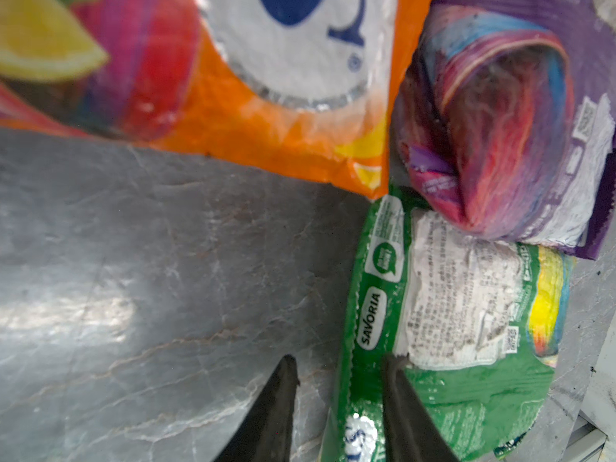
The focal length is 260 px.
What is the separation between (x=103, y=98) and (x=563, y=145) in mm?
116

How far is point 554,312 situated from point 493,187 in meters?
0.098

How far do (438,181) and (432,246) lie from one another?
3.3 cm

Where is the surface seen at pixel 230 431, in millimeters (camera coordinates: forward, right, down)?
(109, -29, 73)

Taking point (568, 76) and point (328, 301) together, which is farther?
point (328, 301)

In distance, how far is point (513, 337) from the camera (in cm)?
11.3

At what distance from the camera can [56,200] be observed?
7.3 centimetres

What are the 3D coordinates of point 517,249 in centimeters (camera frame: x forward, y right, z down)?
(11.3, 9.9, 0.8)

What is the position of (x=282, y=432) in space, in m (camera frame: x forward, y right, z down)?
(0.079, -0.007, 0.054)

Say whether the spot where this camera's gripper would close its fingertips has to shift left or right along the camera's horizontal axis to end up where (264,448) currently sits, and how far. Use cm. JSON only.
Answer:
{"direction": "left", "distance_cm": 2.0}

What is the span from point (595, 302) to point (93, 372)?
33.4 cm

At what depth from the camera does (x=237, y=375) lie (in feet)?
0.338

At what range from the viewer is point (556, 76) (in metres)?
0.066

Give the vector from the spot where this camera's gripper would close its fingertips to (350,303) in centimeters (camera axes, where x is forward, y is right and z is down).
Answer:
(0.1, 0.6, -2.2)

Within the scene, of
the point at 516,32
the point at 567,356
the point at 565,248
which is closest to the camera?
the point at 516,32

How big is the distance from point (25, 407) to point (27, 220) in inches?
1.96

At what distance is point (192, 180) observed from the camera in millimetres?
81

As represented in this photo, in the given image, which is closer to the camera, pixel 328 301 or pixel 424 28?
pixel 424 28

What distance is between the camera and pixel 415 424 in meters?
0.063

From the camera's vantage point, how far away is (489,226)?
0.240 feet

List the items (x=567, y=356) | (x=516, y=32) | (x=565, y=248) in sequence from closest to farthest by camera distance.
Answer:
(x=516, y=32), (x=565, y=248), (x=567, y=356)

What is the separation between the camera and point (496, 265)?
103 mm

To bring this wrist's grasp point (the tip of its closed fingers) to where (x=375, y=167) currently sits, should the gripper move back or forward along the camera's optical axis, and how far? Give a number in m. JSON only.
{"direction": "back", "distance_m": 0.039}

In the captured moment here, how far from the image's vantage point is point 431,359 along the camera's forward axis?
0.096 m

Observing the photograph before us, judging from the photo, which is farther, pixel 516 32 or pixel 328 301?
pixel 328 301

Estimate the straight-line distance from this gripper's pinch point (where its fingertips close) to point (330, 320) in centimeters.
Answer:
2.0

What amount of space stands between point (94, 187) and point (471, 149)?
10.2cm
